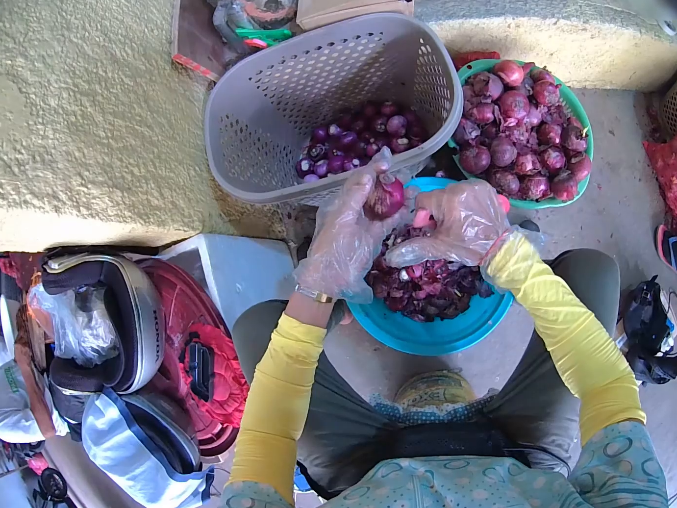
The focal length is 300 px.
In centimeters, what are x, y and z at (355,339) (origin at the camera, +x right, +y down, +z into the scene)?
(4.5, 24.7, 85.5)

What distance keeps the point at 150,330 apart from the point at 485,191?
0.499m

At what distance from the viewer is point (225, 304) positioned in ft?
1.728

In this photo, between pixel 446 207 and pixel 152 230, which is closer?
pixel 446 207

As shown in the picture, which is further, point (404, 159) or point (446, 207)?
point (404, 159)

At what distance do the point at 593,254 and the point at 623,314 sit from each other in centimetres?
57.9

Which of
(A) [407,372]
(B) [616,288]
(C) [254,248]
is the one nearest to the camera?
(B) [616,288]

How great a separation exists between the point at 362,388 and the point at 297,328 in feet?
1.994

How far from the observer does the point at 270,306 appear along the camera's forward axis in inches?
17.13

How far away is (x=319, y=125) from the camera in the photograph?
82.3cm

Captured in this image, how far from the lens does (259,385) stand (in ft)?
1.081

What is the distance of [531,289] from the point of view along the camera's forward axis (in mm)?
272

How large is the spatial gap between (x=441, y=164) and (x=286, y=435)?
0.744m

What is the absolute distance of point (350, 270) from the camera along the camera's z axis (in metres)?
0.315

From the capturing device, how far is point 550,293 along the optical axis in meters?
0.263

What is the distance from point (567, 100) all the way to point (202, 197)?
767mm

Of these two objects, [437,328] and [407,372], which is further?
[407,372]

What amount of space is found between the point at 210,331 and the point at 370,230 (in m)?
0.343

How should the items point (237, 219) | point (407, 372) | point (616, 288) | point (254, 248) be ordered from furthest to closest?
point (407, 372) > point (254, 248) > point (237, 219) > point (616, 288)

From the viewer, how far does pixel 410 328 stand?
69.8 centimetres

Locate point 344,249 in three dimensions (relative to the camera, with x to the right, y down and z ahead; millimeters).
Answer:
(6, -5, 312)

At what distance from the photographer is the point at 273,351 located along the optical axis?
33.6 cm

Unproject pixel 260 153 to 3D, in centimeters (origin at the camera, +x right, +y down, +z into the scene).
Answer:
(-19.0, -23.6, 67.6)
